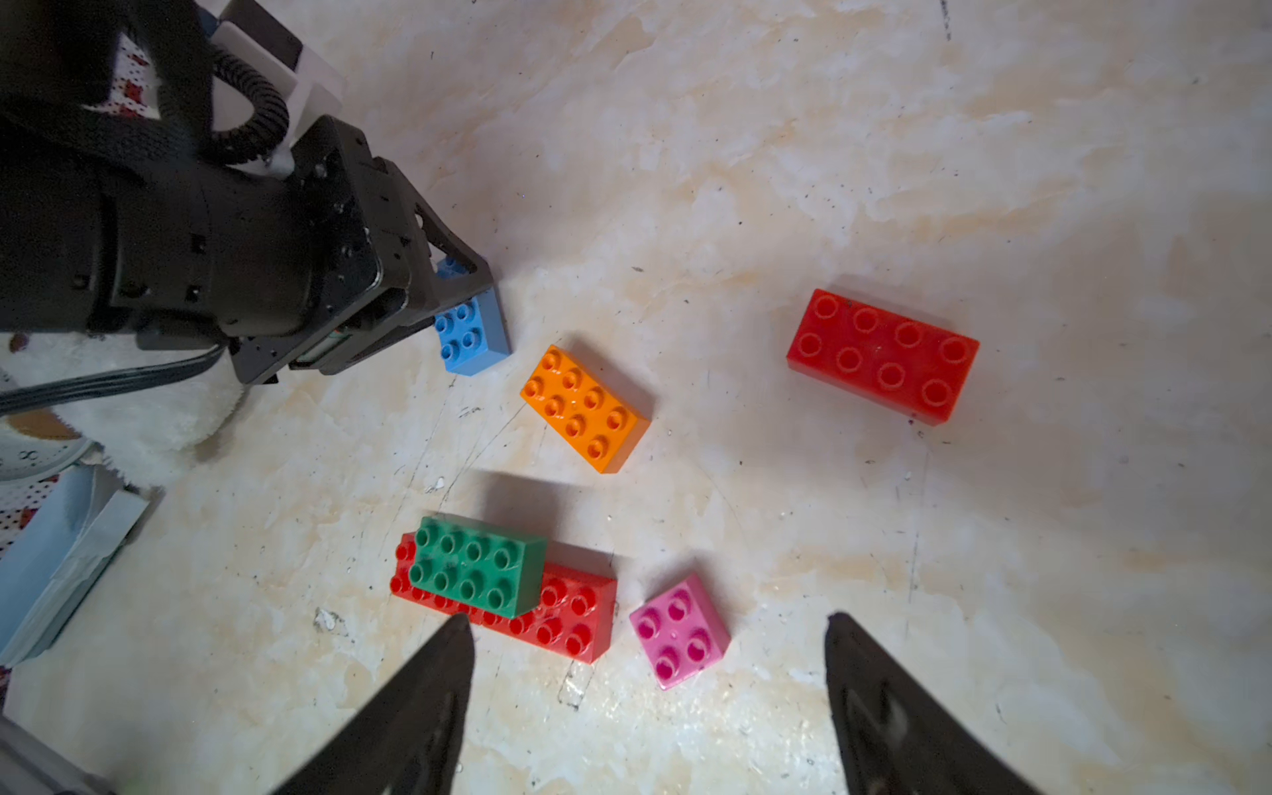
Length of the orange brick at pixel [585, 412] (mm)?
67
Based on this photo, what's the distance between the pink square at pixel [682, 633] and the orange brick at pixel [585, 412] (mm)?
106
What's the actual width across the orange brick at pixel [585, 412] (mm)?
32
Along the viewing direction, how far away is the pink square (mm)?
194
